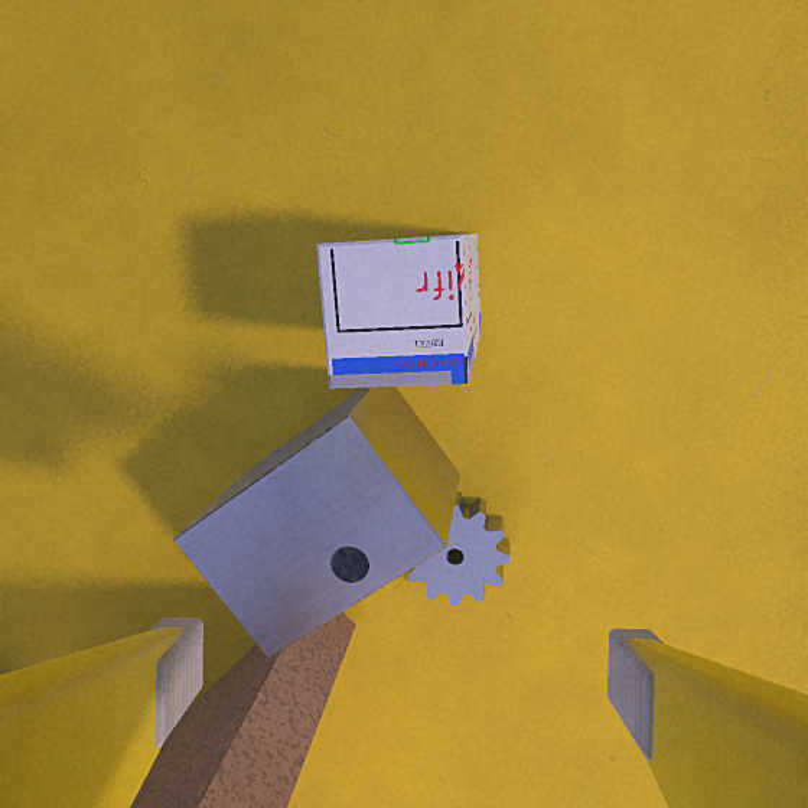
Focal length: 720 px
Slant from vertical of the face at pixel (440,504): 0°
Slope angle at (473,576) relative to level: 0°
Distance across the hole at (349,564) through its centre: 0.012 meters
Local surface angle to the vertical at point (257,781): 0°
